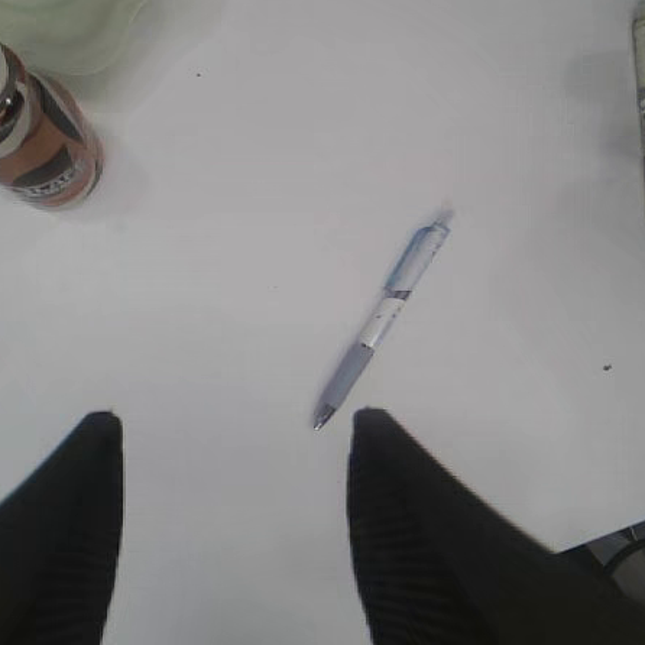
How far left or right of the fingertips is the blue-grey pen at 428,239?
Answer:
Right 115 millimetres.
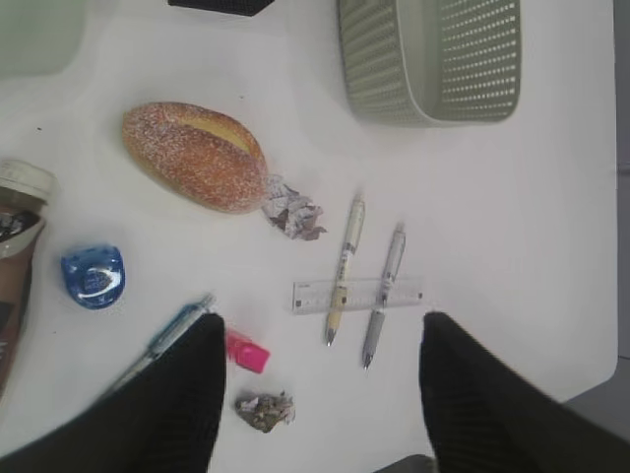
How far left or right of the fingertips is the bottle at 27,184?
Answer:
Left 170 millimetres.
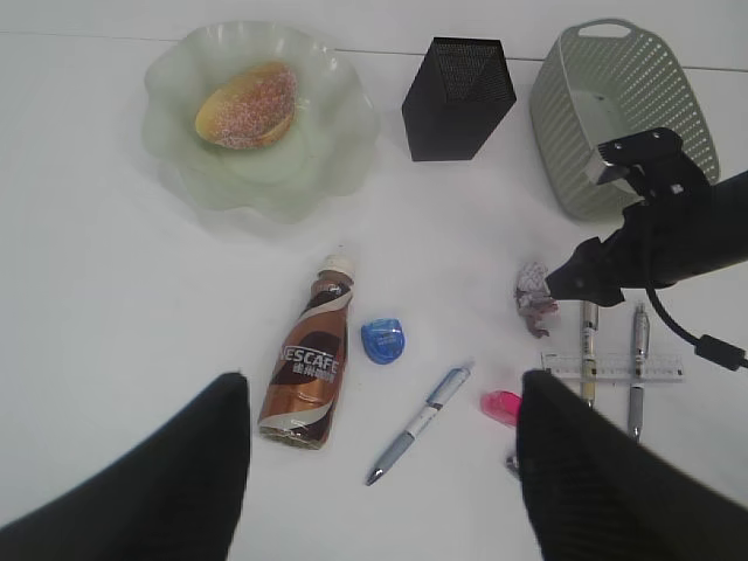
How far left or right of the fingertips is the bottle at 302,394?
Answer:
Left 61 millimetres.
